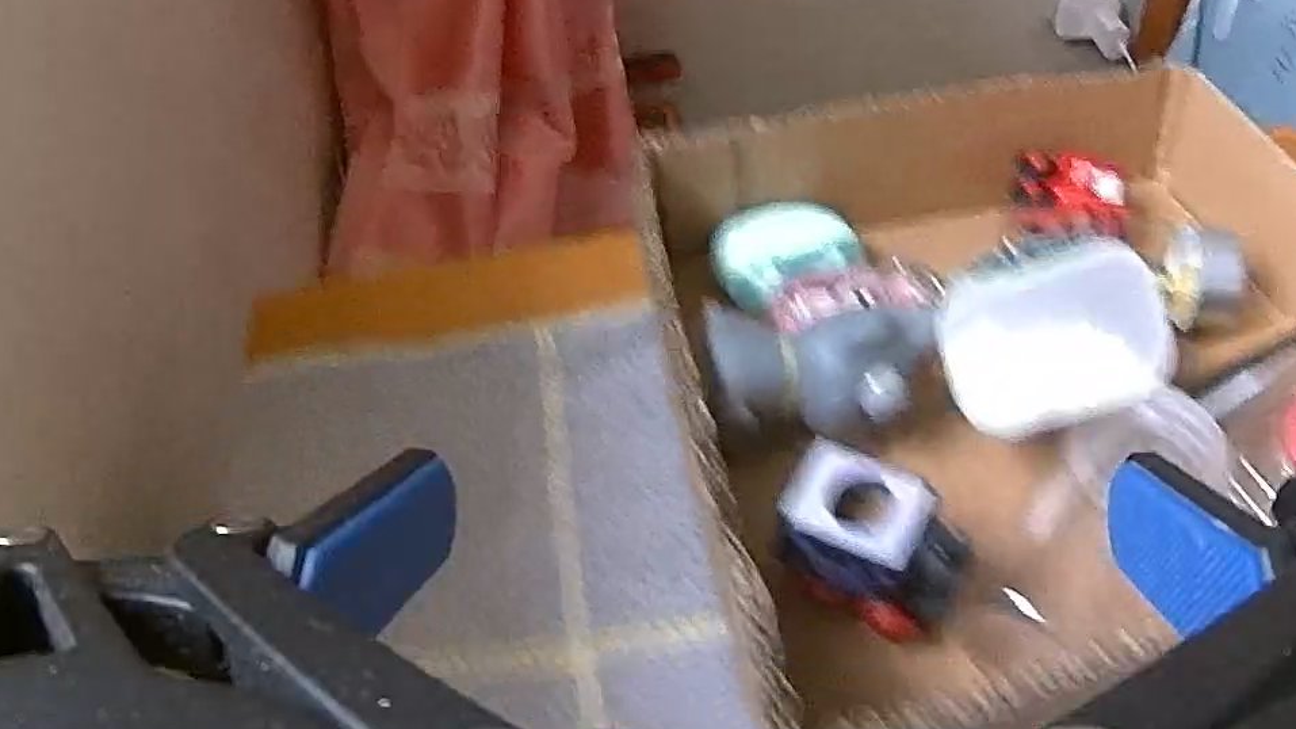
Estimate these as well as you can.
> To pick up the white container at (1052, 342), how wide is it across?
Roughly 6.6 cm.
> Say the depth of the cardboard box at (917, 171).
Roughly 42.4 cm.
